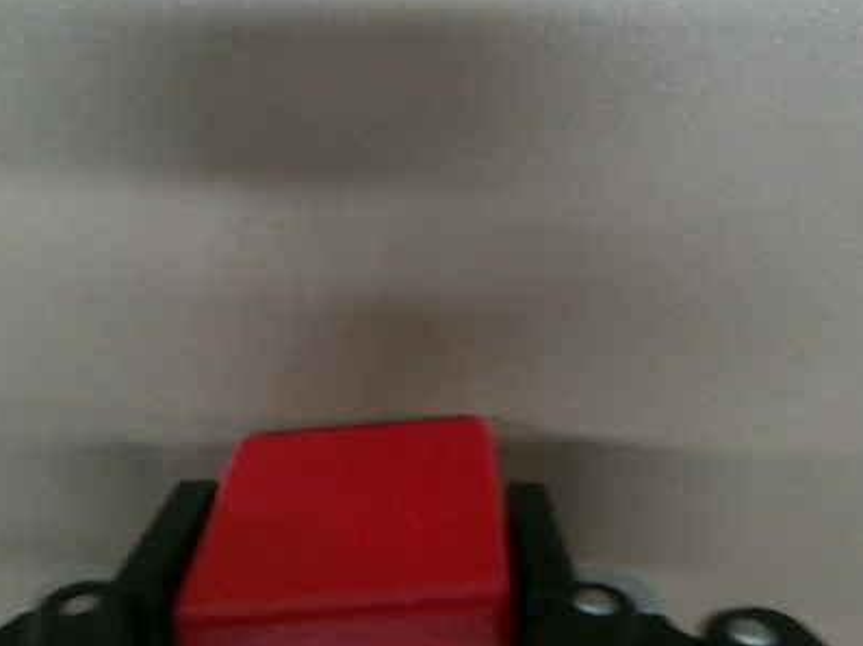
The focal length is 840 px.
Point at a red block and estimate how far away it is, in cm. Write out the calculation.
Position in the image: (345, 595)
Endpoints: (191, 569), (508, 569)
Span in pixels = 508 - 191 = 317 px
True span ≈ 4.8 cm
Depth = focal length × true span / span in pixels = 840 × 4.8 / 317 = 12.7 cm
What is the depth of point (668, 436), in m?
0.162
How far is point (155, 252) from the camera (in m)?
0.152
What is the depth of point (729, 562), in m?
0.169
